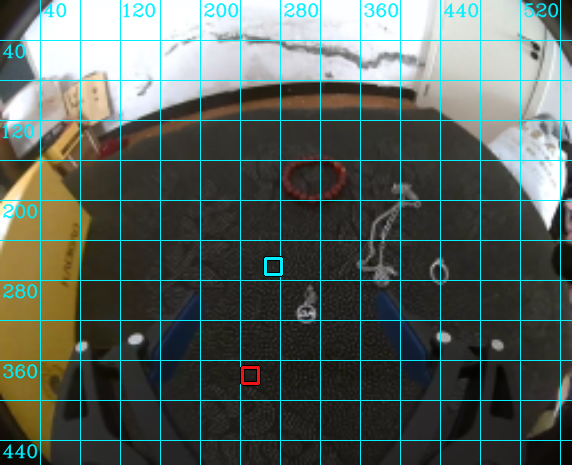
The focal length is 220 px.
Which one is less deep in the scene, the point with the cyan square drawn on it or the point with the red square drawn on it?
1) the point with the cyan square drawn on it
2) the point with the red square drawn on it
2

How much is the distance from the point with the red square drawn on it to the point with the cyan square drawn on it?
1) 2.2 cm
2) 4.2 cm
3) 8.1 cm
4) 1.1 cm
3

